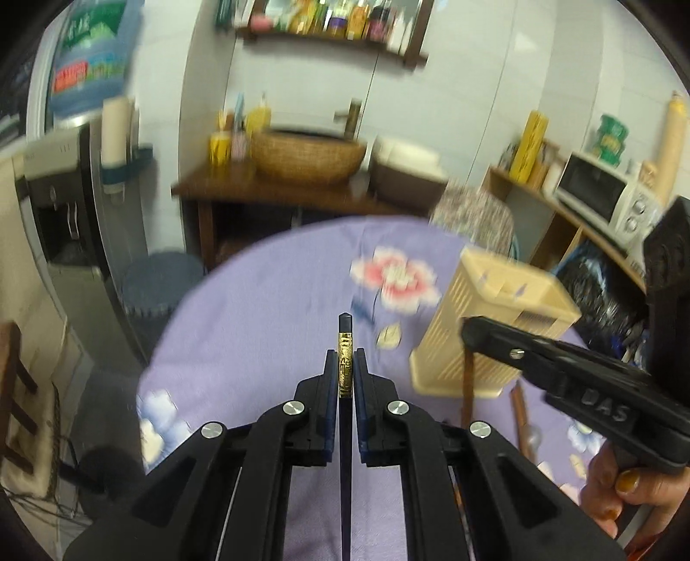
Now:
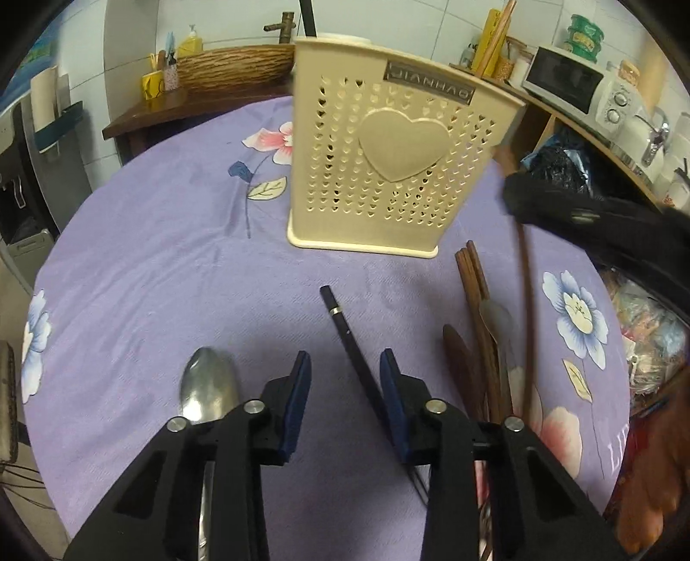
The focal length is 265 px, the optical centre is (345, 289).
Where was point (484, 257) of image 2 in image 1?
[526, 390]
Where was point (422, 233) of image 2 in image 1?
[495, 384]
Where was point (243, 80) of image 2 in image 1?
[319, 177]
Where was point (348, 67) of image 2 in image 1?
[503, 311]
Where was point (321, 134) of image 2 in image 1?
hidden
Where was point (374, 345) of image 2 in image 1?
hidden
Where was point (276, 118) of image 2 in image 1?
[368, 244]
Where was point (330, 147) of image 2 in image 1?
hidden
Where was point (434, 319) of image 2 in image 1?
hidden
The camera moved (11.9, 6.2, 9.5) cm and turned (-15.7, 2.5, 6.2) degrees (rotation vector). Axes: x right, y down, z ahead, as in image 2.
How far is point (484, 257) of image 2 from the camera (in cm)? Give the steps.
In image 1: (526, 390)
Lens distortion: too large to triangulate
Estimated depth ≈ 24.1 cm
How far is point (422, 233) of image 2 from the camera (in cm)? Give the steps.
In image 1: (495, 384)
Lens distortion: too large to triangulate
Estimated depth ≈ 20.3 cm
